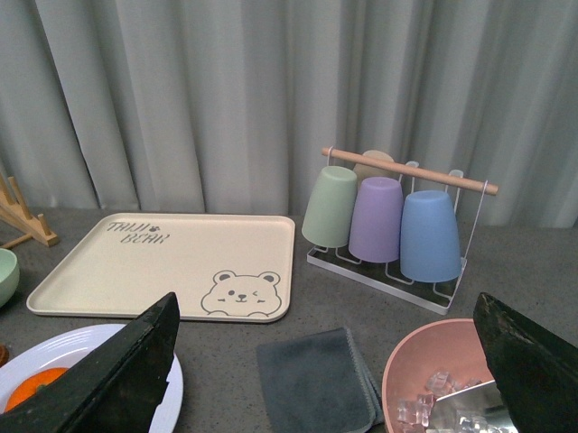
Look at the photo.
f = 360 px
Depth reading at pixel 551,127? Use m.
0.638
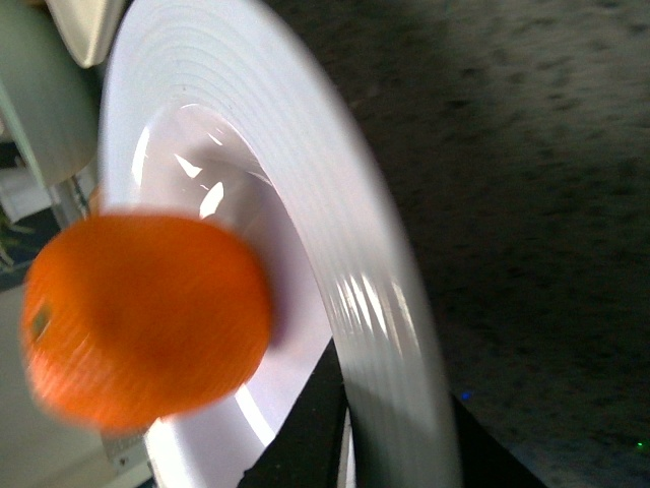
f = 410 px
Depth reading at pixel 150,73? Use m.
0.134
